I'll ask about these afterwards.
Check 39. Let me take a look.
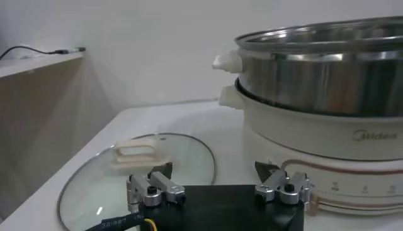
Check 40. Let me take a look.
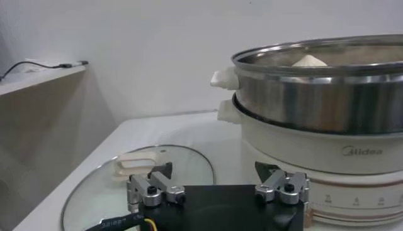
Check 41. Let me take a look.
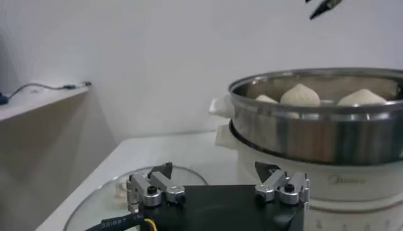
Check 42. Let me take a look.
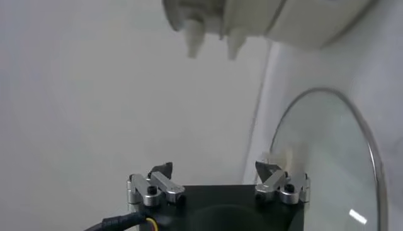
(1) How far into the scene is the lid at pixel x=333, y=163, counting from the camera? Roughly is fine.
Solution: 9 in
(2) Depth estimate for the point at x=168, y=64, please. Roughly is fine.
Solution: 25 in
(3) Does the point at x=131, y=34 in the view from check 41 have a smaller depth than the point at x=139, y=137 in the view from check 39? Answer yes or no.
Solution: no
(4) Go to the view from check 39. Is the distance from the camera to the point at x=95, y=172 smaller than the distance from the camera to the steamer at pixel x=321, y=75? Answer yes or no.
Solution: no
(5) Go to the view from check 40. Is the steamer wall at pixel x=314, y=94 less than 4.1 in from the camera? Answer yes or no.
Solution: no
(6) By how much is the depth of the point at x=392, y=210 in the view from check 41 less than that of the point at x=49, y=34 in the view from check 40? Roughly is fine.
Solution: 16 in
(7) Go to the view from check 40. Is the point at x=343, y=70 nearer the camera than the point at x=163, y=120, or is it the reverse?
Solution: the point at x=343, y=70
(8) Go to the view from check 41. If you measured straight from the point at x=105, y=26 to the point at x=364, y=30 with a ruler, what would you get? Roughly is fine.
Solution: 31 in
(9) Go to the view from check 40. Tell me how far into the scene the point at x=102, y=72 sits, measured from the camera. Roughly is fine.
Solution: 27 in
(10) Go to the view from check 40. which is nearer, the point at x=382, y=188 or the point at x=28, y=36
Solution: the point at x=382, y=188
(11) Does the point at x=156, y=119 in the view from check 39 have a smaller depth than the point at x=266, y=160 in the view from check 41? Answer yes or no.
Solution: no
